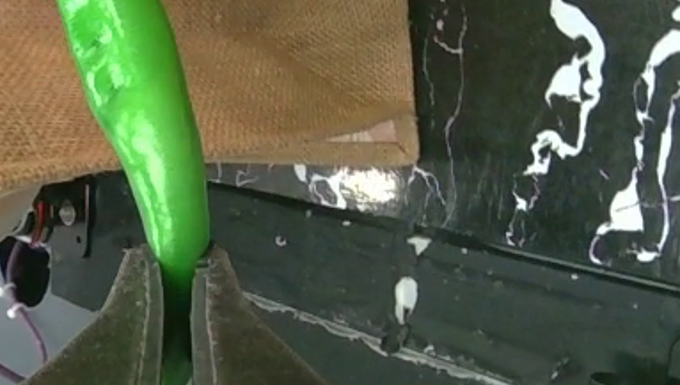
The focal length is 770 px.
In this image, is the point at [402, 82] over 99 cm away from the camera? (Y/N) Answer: N.
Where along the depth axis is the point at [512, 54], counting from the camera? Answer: 38.2 cm.
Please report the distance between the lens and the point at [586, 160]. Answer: 36.9 cm.
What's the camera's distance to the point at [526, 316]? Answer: 39.4 cm.
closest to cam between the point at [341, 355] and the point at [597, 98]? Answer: The point at [597, 98].
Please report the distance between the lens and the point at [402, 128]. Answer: 40.3 cm.
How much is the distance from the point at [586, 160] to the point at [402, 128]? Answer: 8.7 cm.
